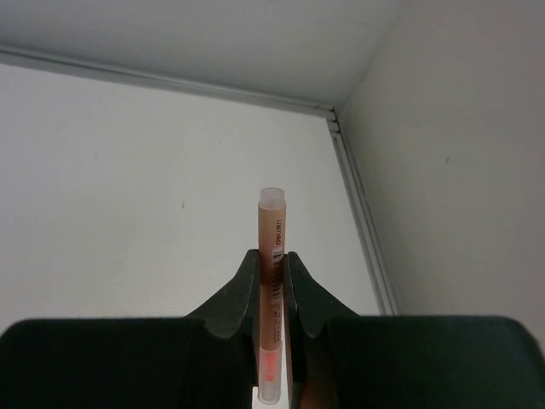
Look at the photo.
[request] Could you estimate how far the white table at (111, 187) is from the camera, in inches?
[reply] 17.1 inches.
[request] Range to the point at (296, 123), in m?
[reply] Estimated at 0.624 meters.
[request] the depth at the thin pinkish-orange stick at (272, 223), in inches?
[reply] 4.9 inches or so.
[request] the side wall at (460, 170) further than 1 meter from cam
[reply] No
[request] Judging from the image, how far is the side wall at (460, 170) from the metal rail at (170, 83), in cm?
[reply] Estimated: 48.8 centimeters.
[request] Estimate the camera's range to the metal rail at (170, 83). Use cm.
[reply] About 58.7 centimeters from the camera.
